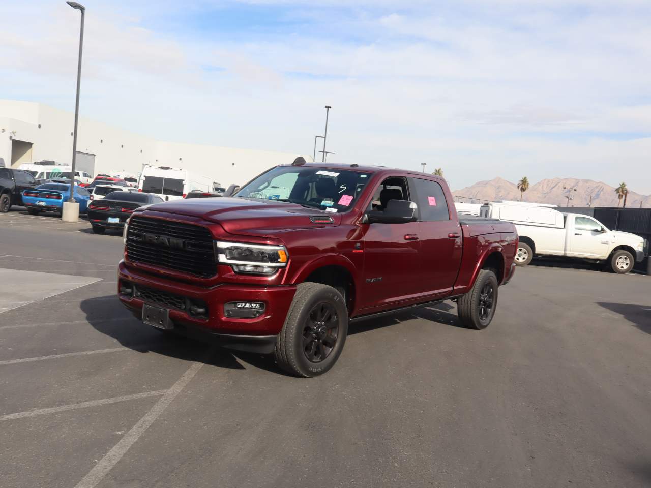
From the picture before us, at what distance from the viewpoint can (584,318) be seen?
34.3 ft

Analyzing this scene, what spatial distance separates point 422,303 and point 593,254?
15805 millimetres

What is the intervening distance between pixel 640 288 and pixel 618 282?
1.16 metres

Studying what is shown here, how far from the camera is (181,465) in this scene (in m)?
3.75

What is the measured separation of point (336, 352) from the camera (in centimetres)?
586

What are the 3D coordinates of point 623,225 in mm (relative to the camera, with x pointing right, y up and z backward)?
(13460, 816, -28406)

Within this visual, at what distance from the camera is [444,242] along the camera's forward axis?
752cm

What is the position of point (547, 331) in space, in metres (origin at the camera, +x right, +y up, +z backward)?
(3.20, -1.26, -9.05)

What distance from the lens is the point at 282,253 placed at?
17.1ft

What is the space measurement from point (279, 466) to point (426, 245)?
3.86 m

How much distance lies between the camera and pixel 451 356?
7062 mm

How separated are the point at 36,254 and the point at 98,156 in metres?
61.9

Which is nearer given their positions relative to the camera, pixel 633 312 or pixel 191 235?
pixel 191 235

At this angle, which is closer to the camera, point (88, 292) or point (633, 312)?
point (88, 292)

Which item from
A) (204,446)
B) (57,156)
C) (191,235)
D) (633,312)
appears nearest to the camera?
(204,446)

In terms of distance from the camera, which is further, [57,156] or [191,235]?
[57,156]

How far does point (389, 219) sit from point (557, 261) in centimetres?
2024

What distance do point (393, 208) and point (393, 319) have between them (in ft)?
10.4

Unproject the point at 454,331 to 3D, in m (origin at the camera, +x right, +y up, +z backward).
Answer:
(1.75, -1.19, -8.55)

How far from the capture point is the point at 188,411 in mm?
4660

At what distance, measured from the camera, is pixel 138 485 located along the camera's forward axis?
3.47 m

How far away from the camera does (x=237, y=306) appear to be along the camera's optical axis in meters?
5.11

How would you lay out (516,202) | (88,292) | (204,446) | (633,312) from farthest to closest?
(516,202), (633,312), (88,292), (204,446)
